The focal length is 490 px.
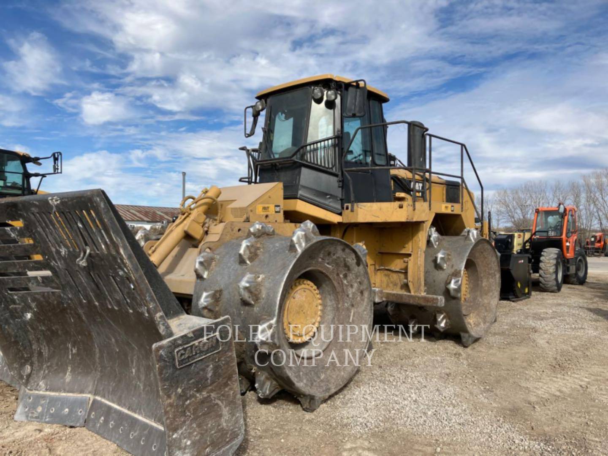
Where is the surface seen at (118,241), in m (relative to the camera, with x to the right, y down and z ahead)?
(-0.93, 0.07, 2.45)

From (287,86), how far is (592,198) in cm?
4376

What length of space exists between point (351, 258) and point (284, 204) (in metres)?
1.05

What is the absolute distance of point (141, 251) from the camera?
2.57m

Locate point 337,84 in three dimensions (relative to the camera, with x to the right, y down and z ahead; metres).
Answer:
(0.37, -1.61, 5.45)

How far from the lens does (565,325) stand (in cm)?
727

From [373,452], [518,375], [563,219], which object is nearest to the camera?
[373,452]

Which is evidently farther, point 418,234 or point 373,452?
point 418,234

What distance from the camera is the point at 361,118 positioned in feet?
19.2

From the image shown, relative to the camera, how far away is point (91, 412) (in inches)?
130

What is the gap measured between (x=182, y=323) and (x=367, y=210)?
305 cm

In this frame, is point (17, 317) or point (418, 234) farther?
point (418, 234)

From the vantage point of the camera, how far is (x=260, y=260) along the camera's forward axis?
360 centimetres

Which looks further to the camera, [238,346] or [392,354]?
[392,354]

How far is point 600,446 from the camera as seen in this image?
3.31 m

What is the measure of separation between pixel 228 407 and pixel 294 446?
2.55ft

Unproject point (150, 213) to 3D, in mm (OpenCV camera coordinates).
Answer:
(-8908, -819, 28203)

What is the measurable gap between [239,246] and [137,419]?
4.58 feet

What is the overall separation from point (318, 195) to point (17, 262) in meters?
3.02

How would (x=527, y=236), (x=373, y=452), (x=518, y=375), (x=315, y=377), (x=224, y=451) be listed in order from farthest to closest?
(x=527, y=236) → (x=518, y=375) → (x=315, y=377) → (x=373, y=452) → (x=224, y=451)

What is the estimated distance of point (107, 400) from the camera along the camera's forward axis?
3262mm

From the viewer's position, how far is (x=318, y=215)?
16.8 feet

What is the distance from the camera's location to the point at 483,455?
10.4 feet
